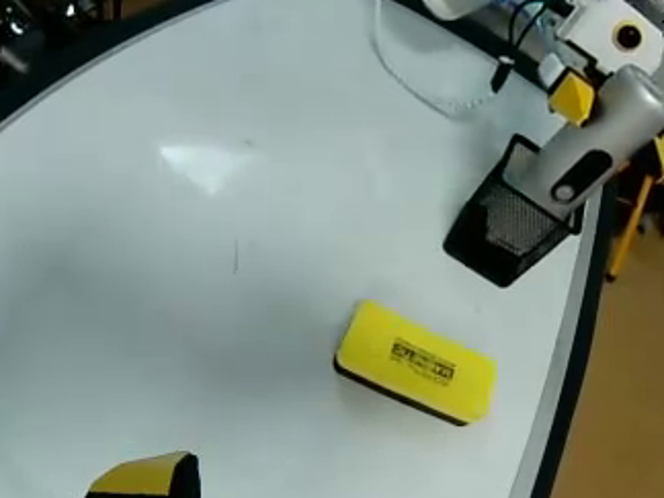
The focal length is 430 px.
Prompt: Is it the case that the eraser at pixel (x=415, y=361) lies farther from the camera than the spot at (x=154, y=132)?
Response: No.

Prompt: Q: distance between the spot at (x=499, y=113) and the eraser at pixel (x=415, y=361) (mm)?
Response: 392 millimeters.

Prompt: Could you estimate how far the spot at (x=654, y=322) is from the camera (mm)?
Response: 1458 millimeters.

Prompt: Measure how far the spot at (x=222, y=415) and the spot at (x=154, y=132) are from each other. Answer in mm.
Response: 260 millimeters.

Prompt: Say which is more distant from the camera: the spot at (x=499, y=113) or the spot at (x=447, y=404).
Response: The spot at (x=499, y=113).

